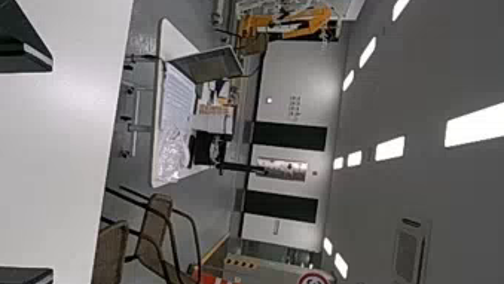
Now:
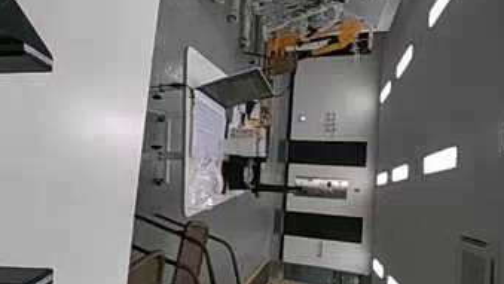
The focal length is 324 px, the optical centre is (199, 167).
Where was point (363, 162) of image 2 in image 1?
[322, 147]
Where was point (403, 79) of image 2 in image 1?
[365, 69]
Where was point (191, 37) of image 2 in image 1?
[165, 10]
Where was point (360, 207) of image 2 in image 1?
[316, 189]
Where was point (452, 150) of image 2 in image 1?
[401, 140]
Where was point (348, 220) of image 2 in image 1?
[305, 201]
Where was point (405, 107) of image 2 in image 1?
[364, 97]
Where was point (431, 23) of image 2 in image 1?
[395, 16]
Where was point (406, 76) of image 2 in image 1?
[368, 67]
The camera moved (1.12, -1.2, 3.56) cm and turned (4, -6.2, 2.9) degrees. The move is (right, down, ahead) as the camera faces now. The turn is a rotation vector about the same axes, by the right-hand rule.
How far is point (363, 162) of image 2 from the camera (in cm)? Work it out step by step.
Match in image 1: (322, 147)
Lens distortion: small
Without the rotation = (322, 147) rotated by (-4, 6.2, -2.9) degrees = (363, 162)
Disparity in x = 363 − 363 = 0 px, too small to triangulate
Depth ≈ 937.2 cm
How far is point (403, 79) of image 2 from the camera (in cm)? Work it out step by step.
Match in image 1: (365, 69)
Lens distortion: small
Without the rotation = (365, 69) rotated by (-4, 6.2, -2.9) degrees = (403, 78)
Disparity in y = 78 − 79 = -1 px, too small to triangulate
Depth ≈ 689.3 cm
